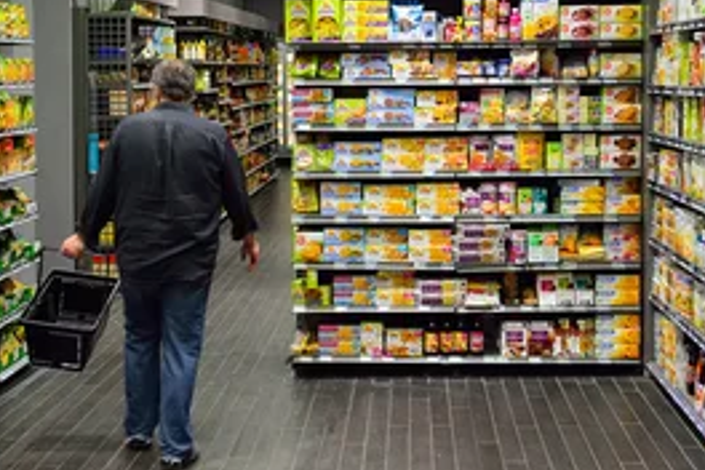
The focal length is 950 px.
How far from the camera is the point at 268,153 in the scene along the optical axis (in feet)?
60.9

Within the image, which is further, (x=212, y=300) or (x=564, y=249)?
(x=212, y=300)

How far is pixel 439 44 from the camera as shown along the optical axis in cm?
645

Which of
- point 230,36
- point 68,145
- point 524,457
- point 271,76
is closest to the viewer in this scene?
point 524,457

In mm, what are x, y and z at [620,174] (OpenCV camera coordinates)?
(1871, -422, 6520)

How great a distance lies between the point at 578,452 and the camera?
5.30m

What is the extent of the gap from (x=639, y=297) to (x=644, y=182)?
31.5 inches

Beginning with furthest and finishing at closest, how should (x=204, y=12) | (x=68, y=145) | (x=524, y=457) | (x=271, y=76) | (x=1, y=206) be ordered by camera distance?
(x=271, y=76)
(x=204, y=12)
(x=68, y=145)
(x=1, y=206)
(x=524, y=457)

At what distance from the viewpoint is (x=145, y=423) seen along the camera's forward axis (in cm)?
544

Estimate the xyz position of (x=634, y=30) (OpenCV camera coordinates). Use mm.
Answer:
(1947, -1409, 6351)

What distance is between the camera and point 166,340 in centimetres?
514

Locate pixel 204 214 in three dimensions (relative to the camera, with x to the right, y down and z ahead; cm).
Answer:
(-78, -11, 505)

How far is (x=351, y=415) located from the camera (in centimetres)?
599

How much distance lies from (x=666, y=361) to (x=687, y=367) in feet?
1.55

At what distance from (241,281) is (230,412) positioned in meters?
3.98

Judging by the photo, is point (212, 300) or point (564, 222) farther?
point (212, 300)

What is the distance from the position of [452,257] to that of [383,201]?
2.04 ft

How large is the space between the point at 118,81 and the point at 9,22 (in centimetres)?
311

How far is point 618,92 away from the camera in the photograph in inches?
254

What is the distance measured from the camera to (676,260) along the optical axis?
5892mm

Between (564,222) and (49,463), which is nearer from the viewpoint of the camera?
(49,463)

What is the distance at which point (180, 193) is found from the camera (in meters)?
5.00

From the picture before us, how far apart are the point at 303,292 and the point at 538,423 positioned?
1891mm
